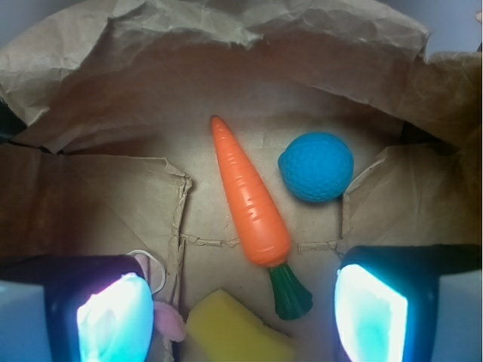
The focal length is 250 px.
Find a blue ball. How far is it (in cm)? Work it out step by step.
Position in the image: (317, 165)
Opposite edges: (291, 193), (343, 141)
Size in the image = sqrt((343 - 291)^2 + (193 - 141)^2) = 74 px
True size ≈ 4.0 cm
Distance from the camera = focal length * true size / size in the image = 250 * 4.0 / 74 = 13.5 cm
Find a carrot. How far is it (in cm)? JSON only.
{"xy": [252, 194], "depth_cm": 14.5}
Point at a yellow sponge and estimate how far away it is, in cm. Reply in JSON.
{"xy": [235, 332], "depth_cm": 13.1}
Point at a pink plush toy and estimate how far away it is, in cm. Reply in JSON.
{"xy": [171, 320], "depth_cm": 13.6}
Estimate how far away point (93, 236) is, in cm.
16.6
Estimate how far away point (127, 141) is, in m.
0.167
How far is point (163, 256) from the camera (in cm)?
15.9
